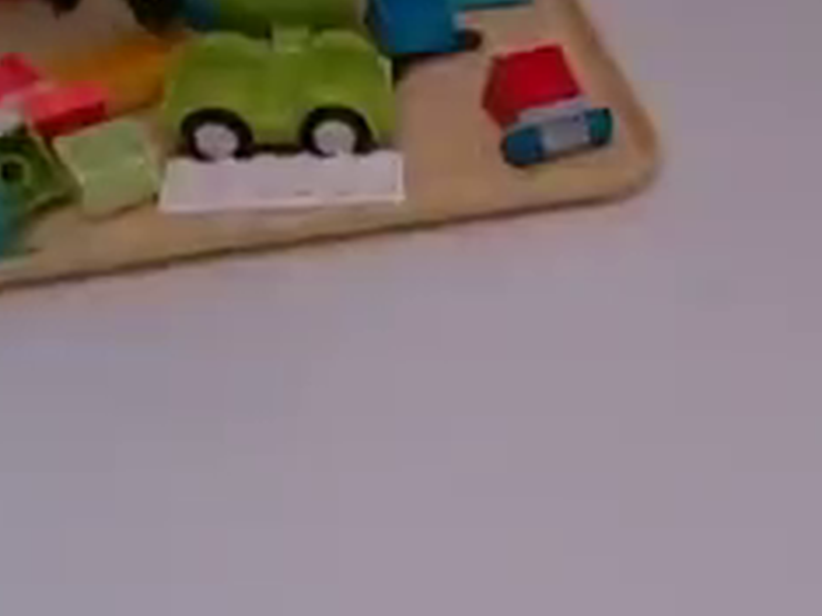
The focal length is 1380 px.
Width across the block at 117,162, please. Measure in centimeters. Format: JSON Answer: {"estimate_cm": 3.3}
Let me know the length of the green car at 309,92. Measure in centimeters. Format: JSON Answer: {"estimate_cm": 9.3}
What's the camera depth reading for the green car at 309,92, in centimeters? Format: JSON Answer: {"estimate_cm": 57.1}
